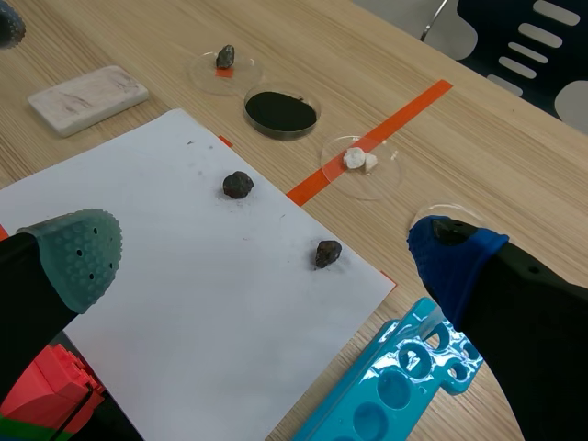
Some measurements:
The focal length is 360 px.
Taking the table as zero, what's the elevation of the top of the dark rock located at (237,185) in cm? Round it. 2 cm.
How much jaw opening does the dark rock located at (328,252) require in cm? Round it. 2 cm.
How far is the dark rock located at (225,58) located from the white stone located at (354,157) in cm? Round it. 21 cm.
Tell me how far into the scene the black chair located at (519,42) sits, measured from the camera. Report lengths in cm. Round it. 96 cm.
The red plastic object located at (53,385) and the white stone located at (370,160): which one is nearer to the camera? The red plastic object.
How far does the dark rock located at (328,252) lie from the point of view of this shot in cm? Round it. 30 cm.
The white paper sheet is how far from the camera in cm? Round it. 28 cm.
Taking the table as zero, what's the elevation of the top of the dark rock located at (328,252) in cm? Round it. 2 cm.
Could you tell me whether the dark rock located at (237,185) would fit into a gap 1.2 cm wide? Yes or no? No.
